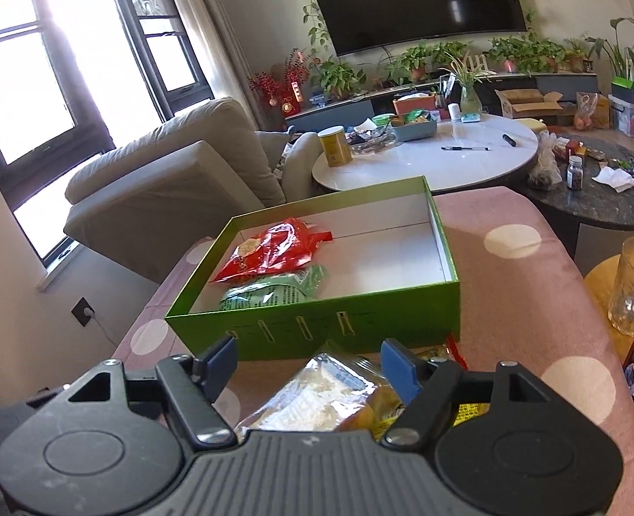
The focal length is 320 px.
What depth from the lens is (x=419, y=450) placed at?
53mm

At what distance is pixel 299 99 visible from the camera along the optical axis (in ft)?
7.32

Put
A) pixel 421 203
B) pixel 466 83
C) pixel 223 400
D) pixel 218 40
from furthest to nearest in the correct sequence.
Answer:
1. pixel 218 40
2. pixel 466 83
3. pixel 421 203
4. pixel 223 400

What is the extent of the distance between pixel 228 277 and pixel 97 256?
3.496ft

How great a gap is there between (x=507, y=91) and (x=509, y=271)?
7.372 ft

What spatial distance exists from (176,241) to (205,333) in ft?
1.77

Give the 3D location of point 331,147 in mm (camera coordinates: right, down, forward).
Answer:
(47, -349, 976)

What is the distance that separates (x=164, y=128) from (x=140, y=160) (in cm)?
9.1

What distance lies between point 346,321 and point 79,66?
5.551 feet

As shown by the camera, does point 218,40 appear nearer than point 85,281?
No

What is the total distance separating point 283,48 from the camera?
2150mm

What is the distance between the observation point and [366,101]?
215.1cm

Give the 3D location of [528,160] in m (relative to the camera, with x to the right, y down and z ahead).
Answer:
(0.544, -0.254, 0.673)

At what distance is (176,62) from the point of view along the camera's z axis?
1855 millimetres

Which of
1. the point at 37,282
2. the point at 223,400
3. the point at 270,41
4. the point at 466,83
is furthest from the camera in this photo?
the point at 270,41

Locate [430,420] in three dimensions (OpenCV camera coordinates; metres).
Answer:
(0.025, 0.035, 0.061)

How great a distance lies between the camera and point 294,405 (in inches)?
7.93

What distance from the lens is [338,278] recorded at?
372 millimetres

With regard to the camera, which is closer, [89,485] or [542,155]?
[89,485]

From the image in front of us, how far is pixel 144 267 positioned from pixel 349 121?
1871 millimetres

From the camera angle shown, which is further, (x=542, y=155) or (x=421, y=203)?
(x=542, y=155)

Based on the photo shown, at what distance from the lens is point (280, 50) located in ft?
7.09

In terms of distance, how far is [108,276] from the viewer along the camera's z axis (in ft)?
3.70
